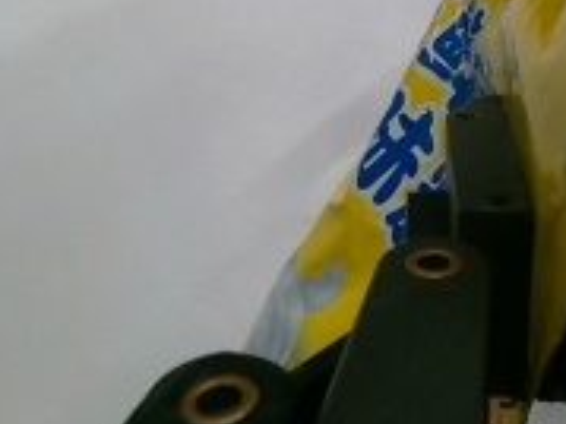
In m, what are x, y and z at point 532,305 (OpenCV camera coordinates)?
(0.030, 0.012, 0.081)

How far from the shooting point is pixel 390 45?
1.295ft

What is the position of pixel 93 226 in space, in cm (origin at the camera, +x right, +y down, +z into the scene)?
(-7.7, 0.5, 31.6)

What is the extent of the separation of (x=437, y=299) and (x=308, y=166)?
0.280 m

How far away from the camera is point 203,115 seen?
1.149 feet

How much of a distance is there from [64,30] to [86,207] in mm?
98

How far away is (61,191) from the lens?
1.053 ft

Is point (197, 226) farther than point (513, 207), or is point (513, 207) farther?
point (197, 226)

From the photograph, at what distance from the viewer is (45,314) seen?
0.972ft

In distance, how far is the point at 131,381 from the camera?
0.290m

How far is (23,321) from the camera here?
0.964 feet

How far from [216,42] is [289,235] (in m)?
0.116

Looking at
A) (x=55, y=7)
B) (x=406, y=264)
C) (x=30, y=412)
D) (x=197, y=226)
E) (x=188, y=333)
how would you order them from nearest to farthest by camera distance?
(x=406, y=264) → (x=30, y=412) → (x=188, y=333) → (x=197, y=226) → (x=55, y=7)

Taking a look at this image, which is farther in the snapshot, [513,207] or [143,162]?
[143,162]

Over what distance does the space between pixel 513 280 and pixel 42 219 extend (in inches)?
10.39

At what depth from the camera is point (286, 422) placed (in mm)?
61

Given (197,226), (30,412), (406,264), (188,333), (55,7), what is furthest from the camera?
(55,7)

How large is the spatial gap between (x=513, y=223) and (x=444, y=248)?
0.034 feet

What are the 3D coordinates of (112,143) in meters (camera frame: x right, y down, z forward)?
(-0.075, -0.032, 0.335)

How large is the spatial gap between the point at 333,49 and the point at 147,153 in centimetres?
12.0

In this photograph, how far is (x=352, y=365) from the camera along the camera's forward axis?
6.2cm

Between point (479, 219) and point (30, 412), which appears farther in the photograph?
point (30, 412)

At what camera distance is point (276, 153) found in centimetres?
34.7
